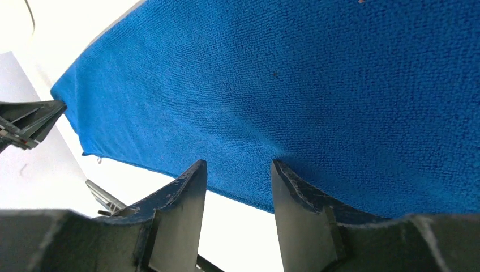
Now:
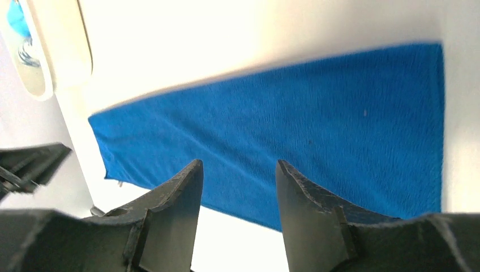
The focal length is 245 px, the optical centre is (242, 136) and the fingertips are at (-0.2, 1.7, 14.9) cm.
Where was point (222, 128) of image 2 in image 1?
[165, 73]
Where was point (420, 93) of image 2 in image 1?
out of view
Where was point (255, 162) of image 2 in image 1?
[210, 117]
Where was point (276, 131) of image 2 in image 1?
[229, 65]
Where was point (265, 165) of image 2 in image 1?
[222, 120]
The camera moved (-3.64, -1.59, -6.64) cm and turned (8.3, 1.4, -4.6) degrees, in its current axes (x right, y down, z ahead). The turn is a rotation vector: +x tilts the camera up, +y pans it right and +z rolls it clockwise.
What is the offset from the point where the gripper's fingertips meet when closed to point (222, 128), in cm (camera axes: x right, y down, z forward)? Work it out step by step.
In image 1: (165, 73)
Lens distortion: small
Corrected for the turn = (165, 73) rotated by (-8.3, -1.4, 4.6) degrees = (164, 103)
Disparity in x = 164 − 222 = -58 px
Pixels from centre = 164 − 242 = -78 px
Depth = (focal length × move right − pixels from centre × move ahead) ÷ disparity = (245 × (-3.64) − (-78) × (-6.64)) ÷ (-58) = (-891.8 − 517.92) ÷ (-58) = -1409.72 ÷ (-58) = 24.3 cm
Right of the camera = (x − centre x) × depth ÷ focal length = (222 − 242) × 24.3 ÷ 245 = -2.0 cm
Down from the camera = (y − centre y) × depth ÷ focal length = (128 − 136) × 24.3 ÷ 245 = -0.8 cm
From the fingertips = (right, down, depth) − fingertips = (-2.0, -0.8, 24.3) − (-0.2, 1.7, 14.9) = (-1.8, -2.5, 9.4) cm
Between the fingers? no
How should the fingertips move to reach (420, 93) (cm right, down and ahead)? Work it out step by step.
In image 1: out of view, so can't triangulate
Depth by eye ≈ 13.1 cm
Right of the camera ≈ 9.7 cm
Down from the camera ≈ -2.3 cm
From the fingertips = (right, down, depth) − fingertips = (9.7, -2.3, 13.1) − (-0.2, 1.7, 14.9) = (9.9, -4.0, -1.8) cm
Between the fingers? no
